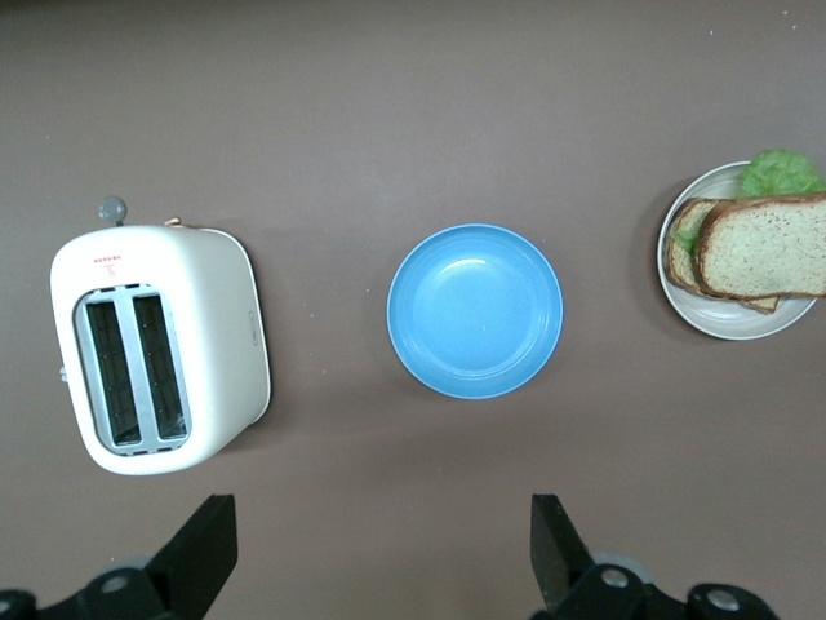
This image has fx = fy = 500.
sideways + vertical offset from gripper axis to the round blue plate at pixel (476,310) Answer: 7.8 centimeters right; 3.1 centimeters up.
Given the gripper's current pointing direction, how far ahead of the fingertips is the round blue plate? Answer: 41.8 centimeters.
